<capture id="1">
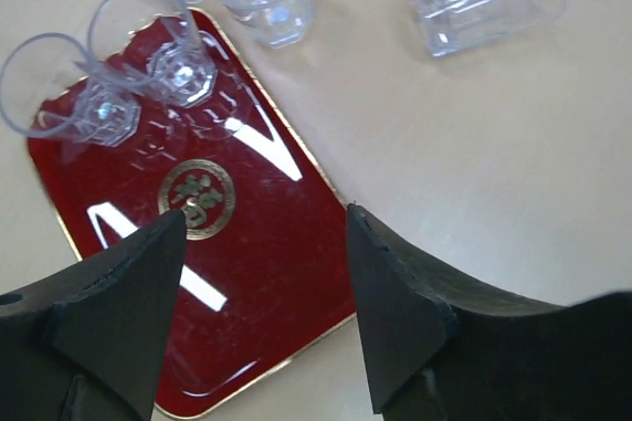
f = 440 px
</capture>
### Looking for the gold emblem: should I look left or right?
left

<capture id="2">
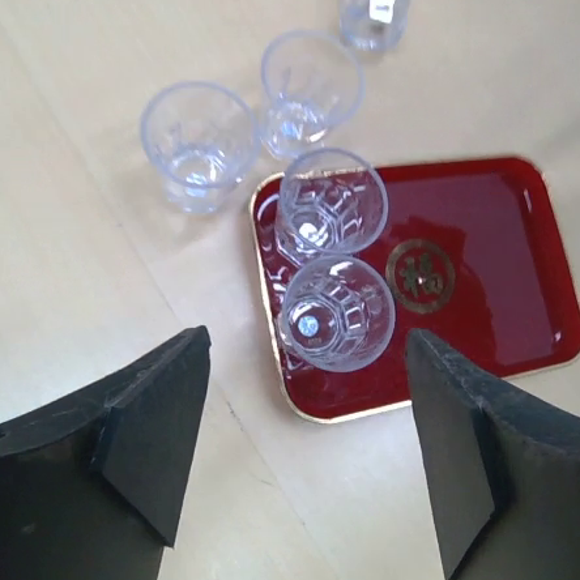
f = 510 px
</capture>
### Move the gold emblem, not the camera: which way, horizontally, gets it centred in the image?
left

